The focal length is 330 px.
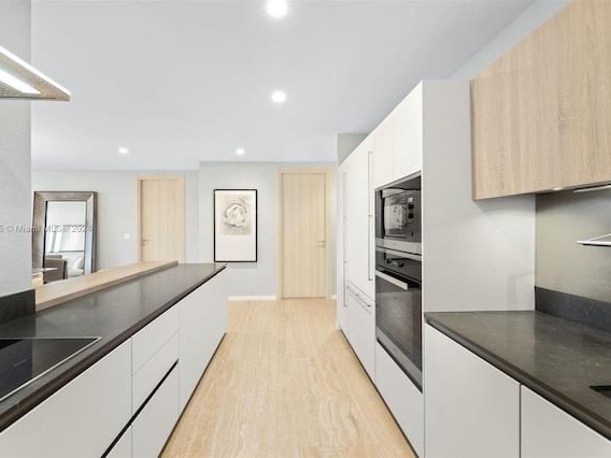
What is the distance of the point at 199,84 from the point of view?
264cm

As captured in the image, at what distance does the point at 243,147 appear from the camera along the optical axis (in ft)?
15.6

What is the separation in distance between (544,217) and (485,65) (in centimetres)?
111

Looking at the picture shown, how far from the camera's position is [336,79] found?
2.57 metres

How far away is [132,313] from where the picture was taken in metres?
1.53

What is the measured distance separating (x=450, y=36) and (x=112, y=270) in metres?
3.23

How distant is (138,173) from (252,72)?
16.2 ft

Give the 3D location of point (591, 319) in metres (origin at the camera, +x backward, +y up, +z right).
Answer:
(-1.41, -0.38, 1.19)

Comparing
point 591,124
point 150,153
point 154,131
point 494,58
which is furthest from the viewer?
point 150,153

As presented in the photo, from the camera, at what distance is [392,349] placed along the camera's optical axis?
210 cm

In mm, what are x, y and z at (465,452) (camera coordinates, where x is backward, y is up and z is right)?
(-1282, -854, 610)

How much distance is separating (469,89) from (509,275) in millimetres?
949

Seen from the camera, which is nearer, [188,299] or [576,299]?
[576,299]

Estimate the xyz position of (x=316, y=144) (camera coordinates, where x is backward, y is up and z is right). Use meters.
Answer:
(-4.54, 1.16, 0.15)

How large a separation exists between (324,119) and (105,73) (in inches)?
79.0

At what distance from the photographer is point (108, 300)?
1.82 meters

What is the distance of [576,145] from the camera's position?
109cm

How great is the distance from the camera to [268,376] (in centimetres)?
278

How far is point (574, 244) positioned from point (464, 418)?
2.92 feet

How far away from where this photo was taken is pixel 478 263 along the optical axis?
64.9 inches

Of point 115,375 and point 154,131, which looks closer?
point 115,375

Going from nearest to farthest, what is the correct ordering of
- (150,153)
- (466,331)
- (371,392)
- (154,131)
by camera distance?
(466,331) < (371,392) < (154,131) < (150,153)

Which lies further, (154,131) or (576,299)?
(154,131)
